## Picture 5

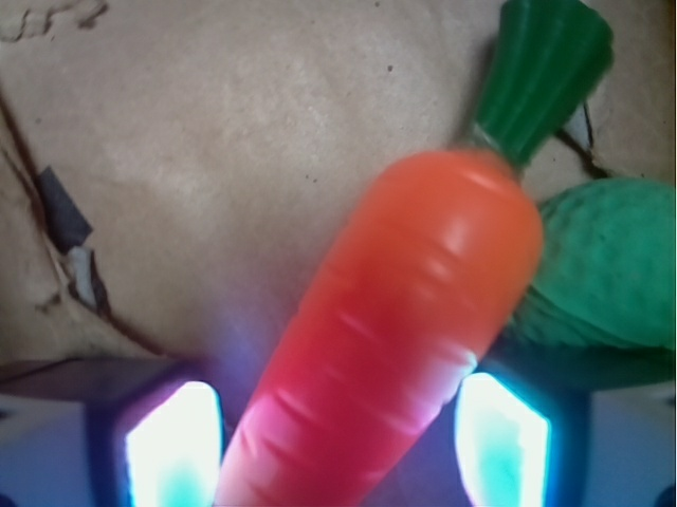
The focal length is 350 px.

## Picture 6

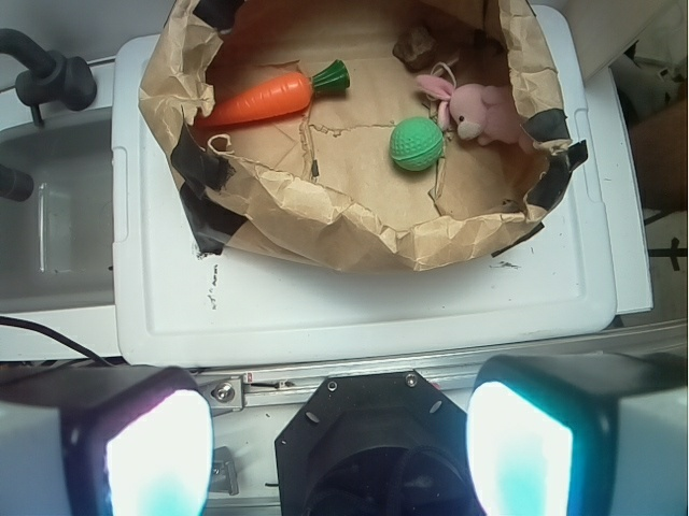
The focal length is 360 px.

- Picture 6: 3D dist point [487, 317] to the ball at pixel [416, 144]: 0.147 meters
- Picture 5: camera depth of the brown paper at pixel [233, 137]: 0.061 meters
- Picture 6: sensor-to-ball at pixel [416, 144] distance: 0.266 meters
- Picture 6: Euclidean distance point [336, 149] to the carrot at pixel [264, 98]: 0.071 meters
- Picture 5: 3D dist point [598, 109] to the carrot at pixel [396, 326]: 0.063 meters
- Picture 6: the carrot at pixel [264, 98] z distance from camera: 0.281 meters
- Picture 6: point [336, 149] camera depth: 0.297 meters
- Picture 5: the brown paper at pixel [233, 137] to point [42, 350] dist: 0.053 meters
